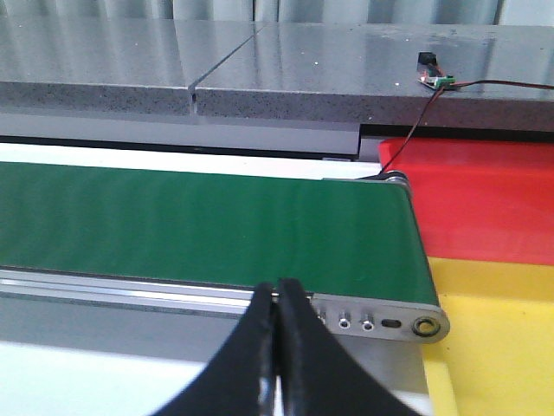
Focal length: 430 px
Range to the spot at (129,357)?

30.5cm

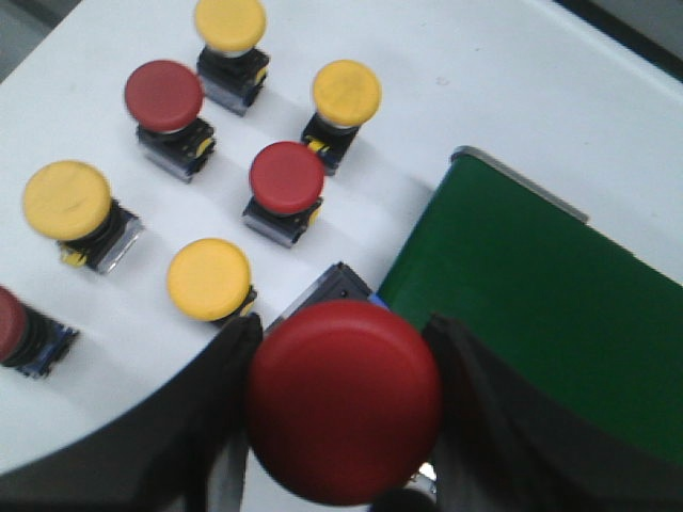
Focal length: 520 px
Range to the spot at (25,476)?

6.2cm

